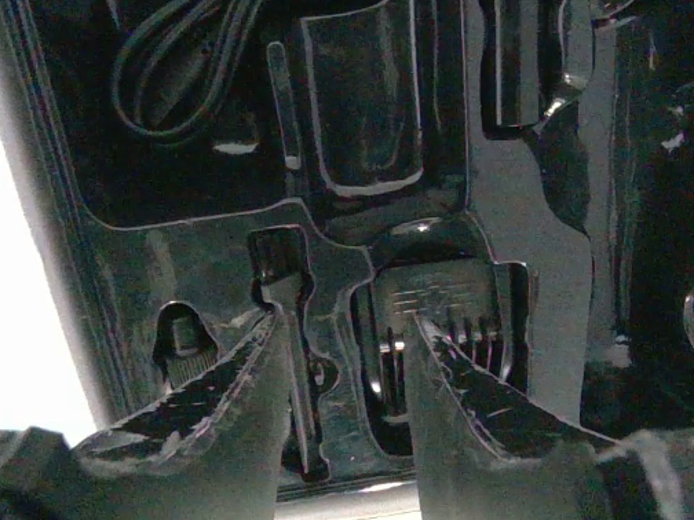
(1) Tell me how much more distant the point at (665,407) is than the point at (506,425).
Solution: 12.3cm
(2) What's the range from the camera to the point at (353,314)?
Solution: 17.1cm
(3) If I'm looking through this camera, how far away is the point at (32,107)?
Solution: 13.7cm
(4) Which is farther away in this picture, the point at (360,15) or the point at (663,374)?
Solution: the point at (663,374)
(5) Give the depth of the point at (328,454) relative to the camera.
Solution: 18.4cm
